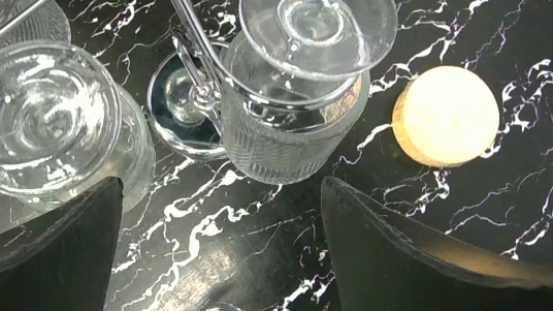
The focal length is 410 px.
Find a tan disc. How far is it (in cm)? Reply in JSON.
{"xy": [446, 115], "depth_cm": 43.2}
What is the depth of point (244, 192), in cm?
46.7
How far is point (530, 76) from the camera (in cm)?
47.5
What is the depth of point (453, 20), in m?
0.49
